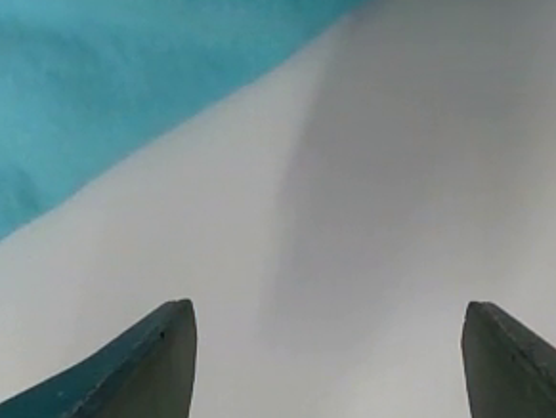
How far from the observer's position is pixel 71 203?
209mm

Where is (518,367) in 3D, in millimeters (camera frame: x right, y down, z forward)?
(35, 23, 102)

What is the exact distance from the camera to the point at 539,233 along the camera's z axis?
19.3cm

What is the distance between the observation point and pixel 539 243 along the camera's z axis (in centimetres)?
19.3

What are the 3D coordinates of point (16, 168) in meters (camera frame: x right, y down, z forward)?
(-0.070, -0.011, 0.204)

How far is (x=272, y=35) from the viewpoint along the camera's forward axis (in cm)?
18.4

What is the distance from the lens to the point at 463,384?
0.205 meters

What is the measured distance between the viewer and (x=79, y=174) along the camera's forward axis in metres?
0.204

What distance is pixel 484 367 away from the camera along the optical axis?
0.417 ft

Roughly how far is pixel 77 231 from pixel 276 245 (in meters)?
0.057

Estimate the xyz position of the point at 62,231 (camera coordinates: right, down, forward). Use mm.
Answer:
(-61, 6, 213)

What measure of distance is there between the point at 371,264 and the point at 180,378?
8.5 centimetres

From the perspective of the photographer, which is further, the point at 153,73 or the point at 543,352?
the point at 153,73

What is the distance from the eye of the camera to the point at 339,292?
20.4 cm

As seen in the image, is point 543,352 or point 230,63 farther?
point 230,63

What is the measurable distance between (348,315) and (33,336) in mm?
96

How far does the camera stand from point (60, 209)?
0.692ft

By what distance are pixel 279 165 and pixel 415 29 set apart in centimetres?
4.9

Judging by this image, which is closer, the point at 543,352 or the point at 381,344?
the point at 543,352

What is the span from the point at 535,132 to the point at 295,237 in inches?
2.74

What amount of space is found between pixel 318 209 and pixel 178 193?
3.9cm
